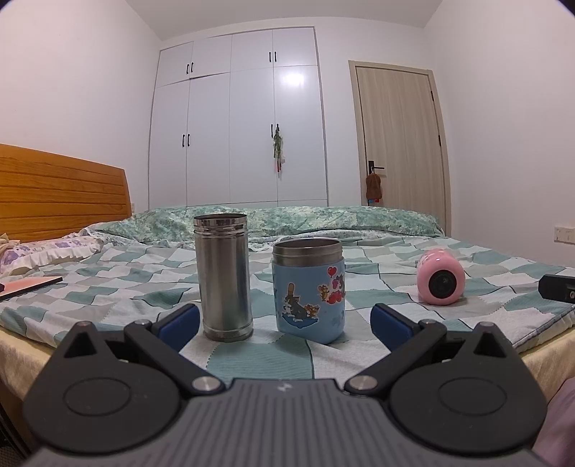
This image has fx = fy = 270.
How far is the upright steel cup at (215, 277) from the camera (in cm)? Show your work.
Actual size ~ 5.8 cm
Edge pixels: (198, 279), (249, 276)
Size in the image = sqrt((249 - 198)**2 + (279 - 276)**2) = 51 px
Depth = focal length * actual size / size in the image = 270 * 5.8 / 51 = 30.7 cm
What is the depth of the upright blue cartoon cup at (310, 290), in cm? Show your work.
Actual size ~ 7.6 cm
Edge pixels: (273, 291), (344, 290)
Size in the image = sqrt((344 - 273)**2 + (291 - 290)**2) = 71 px
Depth = focal length * actual size / size in the image = 270 * 7.6 / 71 = 28.9 cm
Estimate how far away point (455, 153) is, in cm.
204.5
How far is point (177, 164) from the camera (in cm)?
232.7
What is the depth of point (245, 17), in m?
2.085
